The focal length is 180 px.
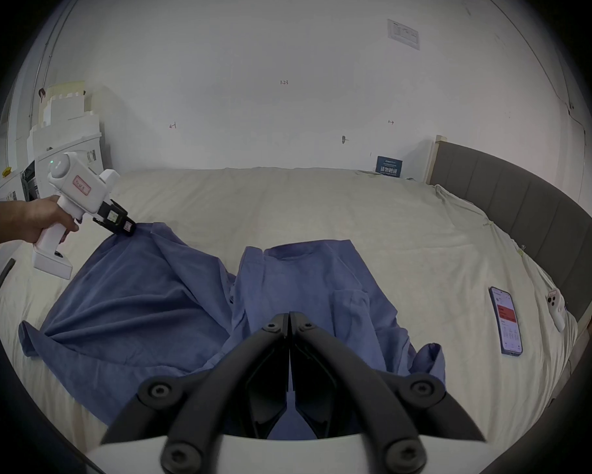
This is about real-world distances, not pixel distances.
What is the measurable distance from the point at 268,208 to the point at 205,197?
0.206m

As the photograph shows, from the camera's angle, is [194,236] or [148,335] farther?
[194,236]

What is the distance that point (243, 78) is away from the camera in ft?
2.276

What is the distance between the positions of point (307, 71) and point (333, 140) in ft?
1.319

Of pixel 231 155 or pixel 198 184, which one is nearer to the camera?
pixel 198 184

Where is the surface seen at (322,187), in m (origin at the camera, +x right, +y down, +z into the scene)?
(0.094, -0.174, 0.628)

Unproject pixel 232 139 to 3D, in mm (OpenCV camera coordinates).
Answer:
(-339, -522, 868)

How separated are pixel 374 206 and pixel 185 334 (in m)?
0.527

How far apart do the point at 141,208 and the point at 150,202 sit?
47mm

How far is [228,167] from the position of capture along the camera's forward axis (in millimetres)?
946

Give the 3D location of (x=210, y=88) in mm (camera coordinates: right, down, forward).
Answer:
(-452, -787, 700)

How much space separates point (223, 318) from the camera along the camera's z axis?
7.25 inches

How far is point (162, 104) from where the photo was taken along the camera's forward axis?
0.701m

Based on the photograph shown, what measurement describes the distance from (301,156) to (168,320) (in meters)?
0.952

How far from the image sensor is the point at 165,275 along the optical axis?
22.1 cm

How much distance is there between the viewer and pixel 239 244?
0.319 m

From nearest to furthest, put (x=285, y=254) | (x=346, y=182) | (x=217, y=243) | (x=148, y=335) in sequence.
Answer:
(x=148, y=335), (x=285, y=254), (x=217, y=243), (x=346, y=182)

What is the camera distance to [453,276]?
27.3 cm

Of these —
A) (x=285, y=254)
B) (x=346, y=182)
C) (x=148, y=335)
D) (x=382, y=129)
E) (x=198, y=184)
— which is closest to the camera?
(x=148, y=335)

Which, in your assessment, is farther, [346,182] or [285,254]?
[346,182]

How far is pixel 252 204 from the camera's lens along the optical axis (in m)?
0.459

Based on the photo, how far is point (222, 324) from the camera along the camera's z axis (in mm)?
180

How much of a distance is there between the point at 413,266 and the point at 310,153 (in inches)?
32.41
